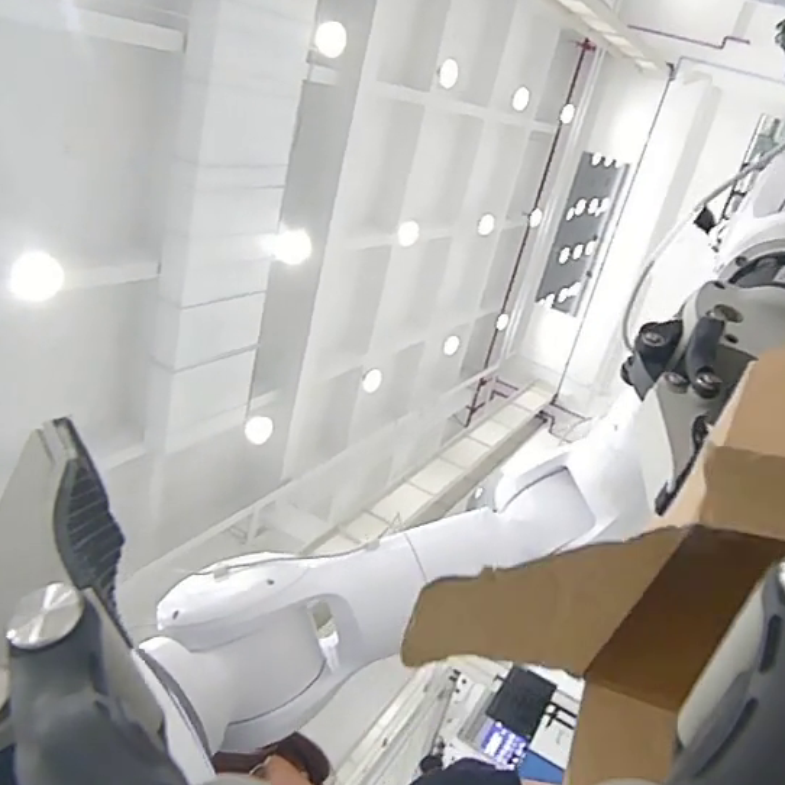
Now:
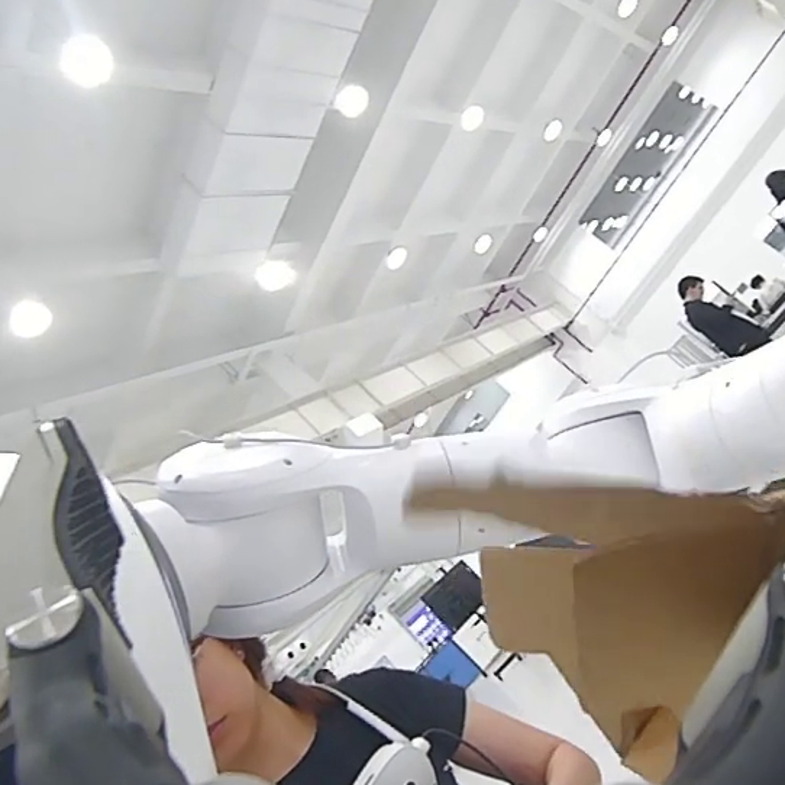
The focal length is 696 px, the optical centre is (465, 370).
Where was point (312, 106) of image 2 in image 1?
[256, 262]
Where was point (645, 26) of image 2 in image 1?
[542, 112]
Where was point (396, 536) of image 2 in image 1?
[376, 628]
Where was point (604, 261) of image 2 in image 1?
[570, 329]
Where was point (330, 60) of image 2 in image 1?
[263, 217]
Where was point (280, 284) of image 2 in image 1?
[266, 435]
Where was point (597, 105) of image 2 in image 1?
[520, 191]
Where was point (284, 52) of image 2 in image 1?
[219, 222]
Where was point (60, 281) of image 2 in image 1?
hidden
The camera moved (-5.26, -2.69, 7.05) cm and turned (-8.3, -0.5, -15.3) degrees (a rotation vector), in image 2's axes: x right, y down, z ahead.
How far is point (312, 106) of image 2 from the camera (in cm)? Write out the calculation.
Same point in image 1: (256, 262)
Lens distortion: small
Corrected for the turn = (256, 262) rotated by (8.3, 0.5, 15.3) degrees = (305, 104)
Disparity in x = 305 - 312 = -7 px, too small to triangulate
Depth by eye: about 422.6 cm
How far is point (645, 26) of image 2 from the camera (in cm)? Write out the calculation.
Same point in image 1: (542, 112)
Lens distortion: small
Corrected for the turn = (542, 112) rotated by (8.3, 0.5, 15.3) degrees = (637, 24)
Disparity in x = 637 - 645 = -8 px, too small to triangulate
Depth by eye: about 566.3 cm
